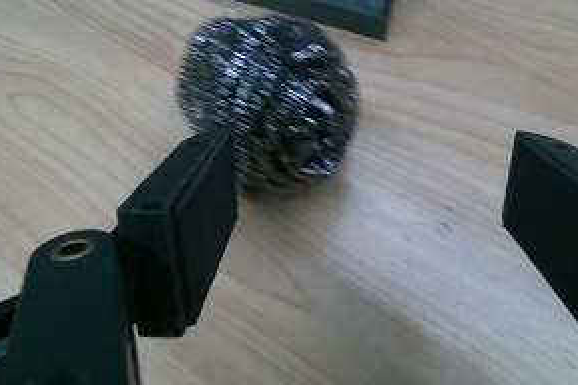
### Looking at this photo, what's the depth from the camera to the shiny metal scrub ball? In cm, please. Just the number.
13.1

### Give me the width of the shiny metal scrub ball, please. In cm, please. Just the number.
5.5

